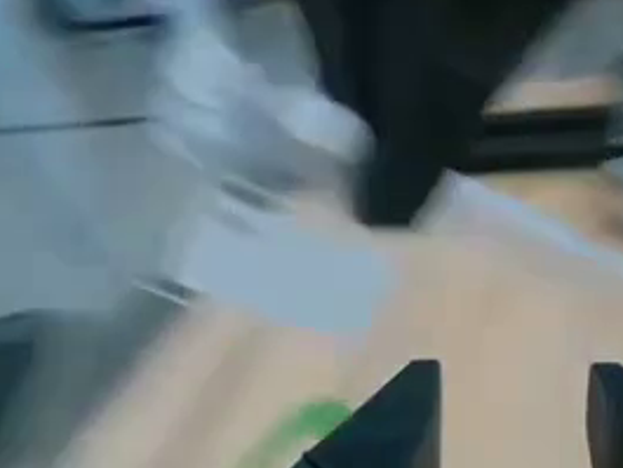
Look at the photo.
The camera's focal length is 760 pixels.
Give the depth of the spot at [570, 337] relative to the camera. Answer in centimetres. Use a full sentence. Seen from the camera, the spot at [570, 337] lies at a depth of 39.3 centimetres.
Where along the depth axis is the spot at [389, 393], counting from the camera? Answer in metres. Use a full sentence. The distance from the camera to the spot at [389, 393] is 0.091 metres.
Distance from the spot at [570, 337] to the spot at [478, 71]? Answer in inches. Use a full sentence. The distance of the spot at [478, 71] from the spot at [570, 337] is about 10.6 inches.
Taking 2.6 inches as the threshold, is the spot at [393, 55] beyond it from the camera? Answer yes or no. Yes.
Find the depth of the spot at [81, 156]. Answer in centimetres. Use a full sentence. The spot at [81, 156] has a depth from the camera of 303.1 centimetres.
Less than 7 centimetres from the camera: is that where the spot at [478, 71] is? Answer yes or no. No.
